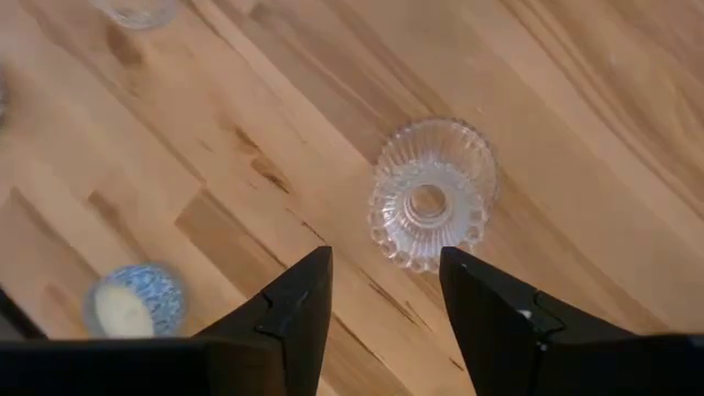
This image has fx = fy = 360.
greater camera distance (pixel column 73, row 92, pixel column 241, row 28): pixel column 73, row 92
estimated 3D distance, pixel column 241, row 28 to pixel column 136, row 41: 7.6 cm
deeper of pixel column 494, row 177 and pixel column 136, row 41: pixel column 136, row 41
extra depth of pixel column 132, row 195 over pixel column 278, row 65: 4.5 cm
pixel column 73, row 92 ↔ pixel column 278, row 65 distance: 16.0 cm
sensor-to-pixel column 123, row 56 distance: 23.4 cm
